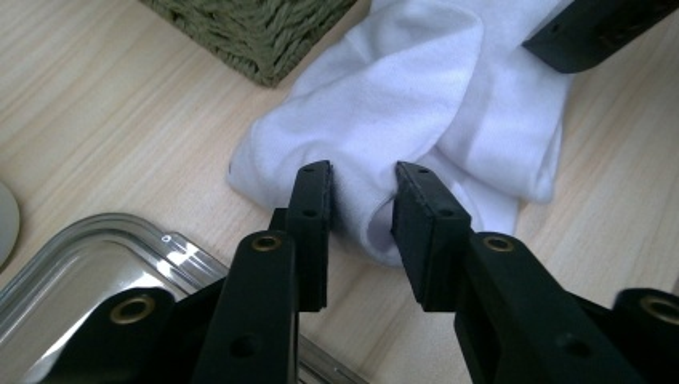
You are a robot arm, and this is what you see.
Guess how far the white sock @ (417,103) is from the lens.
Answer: Approximately 10.6 cm
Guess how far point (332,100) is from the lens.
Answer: Approximately 11.2 cm
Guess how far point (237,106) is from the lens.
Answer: Approximately 15.7 cm
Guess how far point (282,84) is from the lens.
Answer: Approximately 16.0 cm
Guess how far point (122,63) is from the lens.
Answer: Approximately 16.5 cm
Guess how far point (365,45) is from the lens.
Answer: Approximately 12.8 cm
